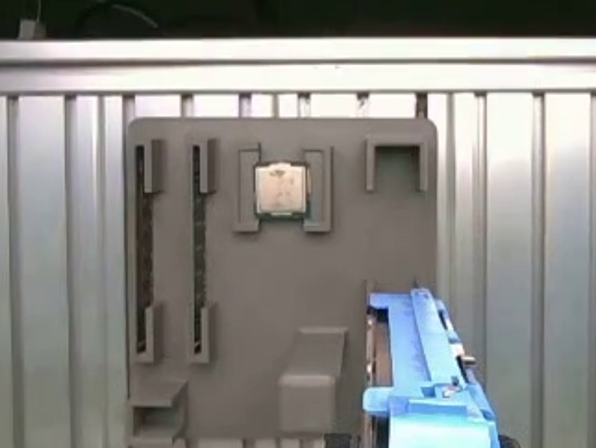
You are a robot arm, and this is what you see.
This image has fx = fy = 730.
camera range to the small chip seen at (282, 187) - 48.2 cm.
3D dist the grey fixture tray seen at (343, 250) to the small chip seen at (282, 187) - 5.9 cm.
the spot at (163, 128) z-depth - 49.7 cm.
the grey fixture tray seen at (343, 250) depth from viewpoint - 49.2 cm.
